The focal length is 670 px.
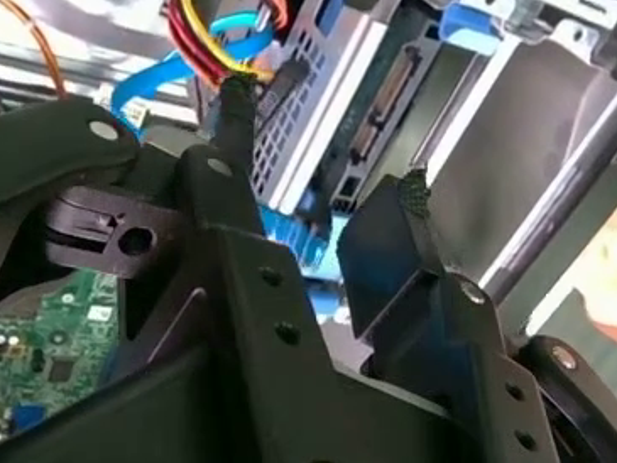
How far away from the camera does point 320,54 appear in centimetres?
21.8

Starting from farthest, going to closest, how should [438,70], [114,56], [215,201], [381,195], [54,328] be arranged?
1. [54,328]
2. [114,56]
3. [438,70]
4. [381,195]
5. [215,201]

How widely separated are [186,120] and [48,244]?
246 millimetres

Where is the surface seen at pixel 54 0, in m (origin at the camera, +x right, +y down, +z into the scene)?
(-0.115, -0.105, 0.293)

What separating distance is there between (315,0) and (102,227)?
15.1cm

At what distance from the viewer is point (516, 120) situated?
27.1cm

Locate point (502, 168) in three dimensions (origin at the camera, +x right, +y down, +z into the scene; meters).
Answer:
(0.078, -0.026, 0.275)

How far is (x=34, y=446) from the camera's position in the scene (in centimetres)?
6.0

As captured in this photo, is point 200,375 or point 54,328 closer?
point 200,375

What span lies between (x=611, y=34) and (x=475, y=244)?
105 millimetres

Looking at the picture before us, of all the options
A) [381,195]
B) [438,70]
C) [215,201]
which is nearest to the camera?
[215,201]

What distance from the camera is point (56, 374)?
1.390 feet

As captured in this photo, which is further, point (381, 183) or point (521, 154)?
point (521, 154)

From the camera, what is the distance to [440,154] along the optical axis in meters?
0.219

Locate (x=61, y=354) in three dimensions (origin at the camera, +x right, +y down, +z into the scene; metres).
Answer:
(-0.155, 0.077, 0.414)

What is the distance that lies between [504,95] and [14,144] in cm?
22.7

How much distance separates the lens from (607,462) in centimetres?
10.4

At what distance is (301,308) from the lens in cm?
8.7

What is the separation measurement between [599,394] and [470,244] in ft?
0.569

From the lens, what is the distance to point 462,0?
0.594 feet

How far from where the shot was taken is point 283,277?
0.090 meters

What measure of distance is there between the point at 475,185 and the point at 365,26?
11.4 centimetres

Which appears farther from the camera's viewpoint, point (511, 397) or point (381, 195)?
point (381, 195)
